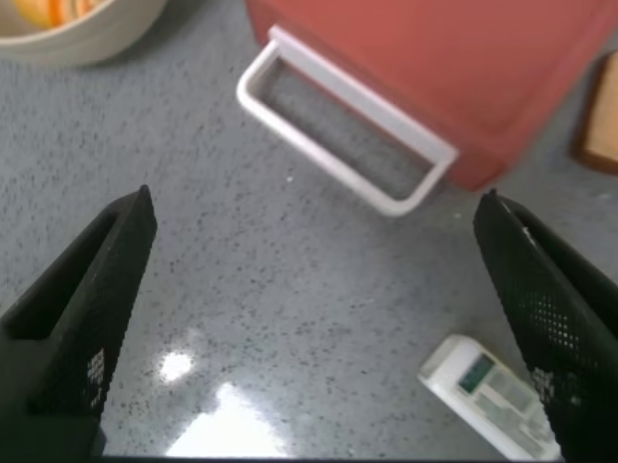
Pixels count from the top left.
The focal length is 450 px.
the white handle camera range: 30.3 centimeters
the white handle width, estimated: 5.8 centimeters
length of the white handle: 14.8 centimeters
